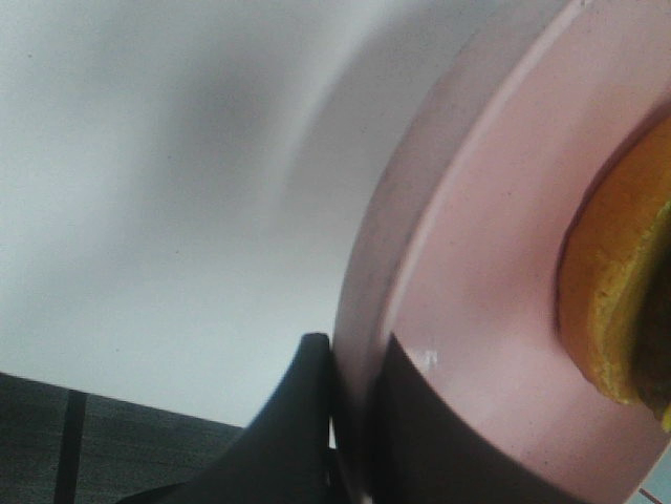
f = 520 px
Judging from the image, how far is pixel (139, 204) from pixel (504, 207) (cm)?
11.7 centimeters
Depth reading at pixel (556, 355) (cm)?
17.1 centimeters
Is the distance from the camera to the pink plate at (482, 263) greater than the distance to pixel (120, 453)?
no
